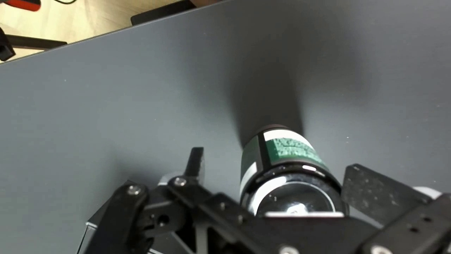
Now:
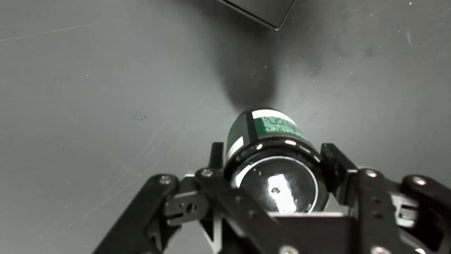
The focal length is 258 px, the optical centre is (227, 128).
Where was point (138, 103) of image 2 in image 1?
out of view
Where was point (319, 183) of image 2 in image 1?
moved
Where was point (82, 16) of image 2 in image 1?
out of view
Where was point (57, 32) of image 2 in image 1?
out of view
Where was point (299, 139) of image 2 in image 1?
moved
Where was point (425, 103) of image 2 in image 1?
out of view
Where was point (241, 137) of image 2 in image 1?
moved
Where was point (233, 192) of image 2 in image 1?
on the gripper
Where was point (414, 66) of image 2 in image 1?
out of view
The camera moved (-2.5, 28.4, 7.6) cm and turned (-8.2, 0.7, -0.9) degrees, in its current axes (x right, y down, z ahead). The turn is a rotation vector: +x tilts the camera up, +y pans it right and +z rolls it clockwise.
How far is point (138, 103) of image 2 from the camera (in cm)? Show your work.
Same point in image 1: out of view, so can't triangulate
Depth ~ 31.9 cm
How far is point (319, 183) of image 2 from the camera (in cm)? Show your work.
Same point in image 1: it moved, so can't triangulate
Depth ~ 15.2 cm
